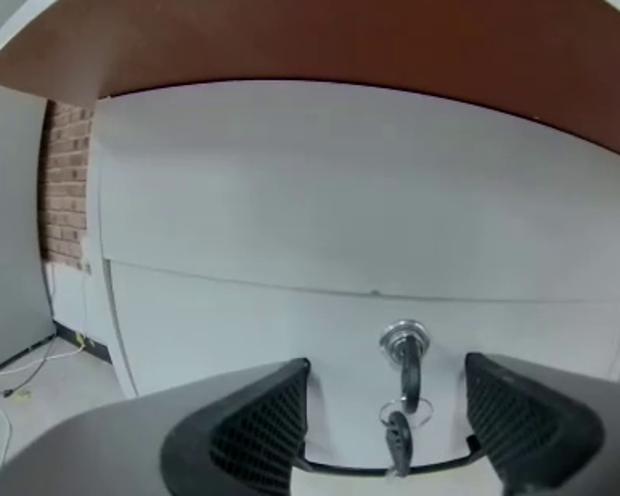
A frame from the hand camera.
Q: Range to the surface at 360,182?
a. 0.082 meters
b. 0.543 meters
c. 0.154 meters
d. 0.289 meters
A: a. 0.082 meters
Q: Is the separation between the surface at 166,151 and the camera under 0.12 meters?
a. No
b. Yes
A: b. Yes
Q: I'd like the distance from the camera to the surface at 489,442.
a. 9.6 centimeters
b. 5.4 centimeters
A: b. 5.4 centimeters
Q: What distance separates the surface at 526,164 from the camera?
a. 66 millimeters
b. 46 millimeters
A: a. 66 millimeters
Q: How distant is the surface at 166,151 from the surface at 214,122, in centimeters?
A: 2.3 centimeters.
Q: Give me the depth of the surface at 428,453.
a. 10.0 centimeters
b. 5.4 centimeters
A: a. 10.0 centimeters
